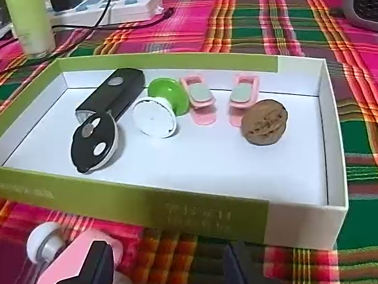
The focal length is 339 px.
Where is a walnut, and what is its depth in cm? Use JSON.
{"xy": [264, 123], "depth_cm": 20.5}
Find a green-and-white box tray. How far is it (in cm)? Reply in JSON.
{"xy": [156, 201], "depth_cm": 16.7}
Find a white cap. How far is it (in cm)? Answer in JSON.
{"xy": [42, 242], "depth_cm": 16.5}
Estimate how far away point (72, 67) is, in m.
0.303
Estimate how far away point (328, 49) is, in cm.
31.5
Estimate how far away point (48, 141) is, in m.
0.262
